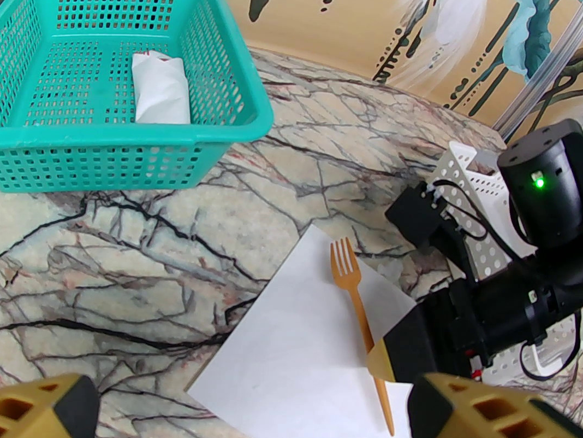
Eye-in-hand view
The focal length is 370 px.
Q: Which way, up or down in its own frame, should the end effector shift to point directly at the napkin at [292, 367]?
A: down
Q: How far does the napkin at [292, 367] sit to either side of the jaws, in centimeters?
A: right 3.9 centimeters
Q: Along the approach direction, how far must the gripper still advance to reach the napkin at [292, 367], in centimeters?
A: 12.0 centimeters
